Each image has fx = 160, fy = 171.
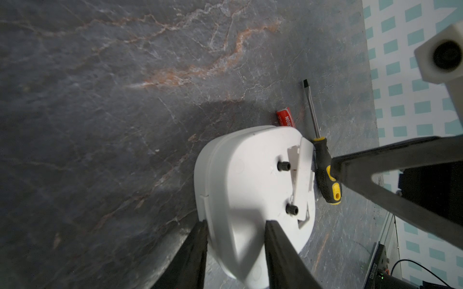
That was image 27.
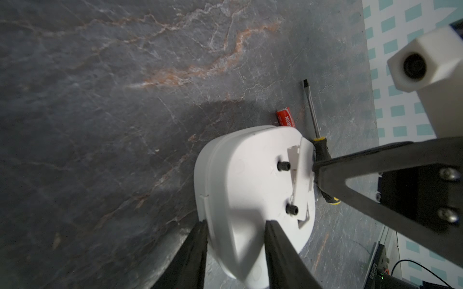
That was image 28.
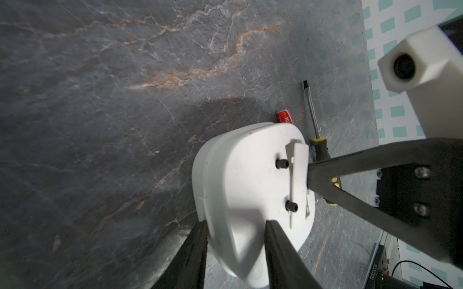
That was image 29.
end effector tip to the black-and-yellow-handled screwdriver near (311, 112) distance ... 180 millimeters
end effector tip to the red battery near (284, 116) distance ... 116 millimeters
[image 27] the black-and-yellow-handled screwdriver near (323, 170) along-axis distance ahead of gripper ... 106 millimeters
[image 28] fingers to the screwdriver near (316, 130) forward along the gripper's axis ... 138 millimeters
